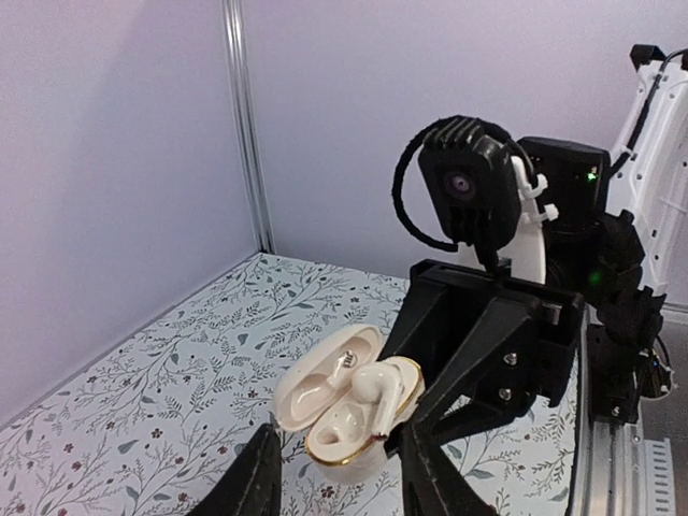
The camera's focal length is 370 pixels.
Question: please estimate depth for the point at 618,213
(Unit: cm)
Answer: 24.0 centimetres

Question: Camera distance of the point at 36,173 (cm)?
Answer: 42.6 centimetres

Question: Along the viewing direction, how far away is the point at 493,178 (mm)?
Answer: 129 millimetres

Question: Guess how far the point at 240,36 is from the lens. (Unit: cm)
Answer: 71.6 centimetres

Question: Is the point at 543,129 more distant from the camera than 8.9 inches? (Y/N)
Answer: Y

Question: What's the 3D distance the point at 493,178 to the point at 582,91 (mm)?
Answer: 513 millimetres

